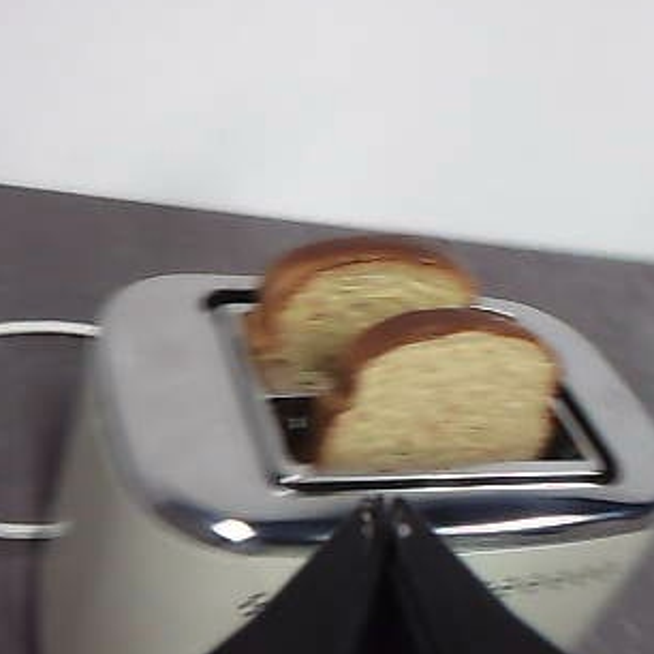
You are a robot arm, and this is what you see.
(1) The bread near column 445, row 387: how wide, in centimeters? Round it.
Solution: 6 cm.
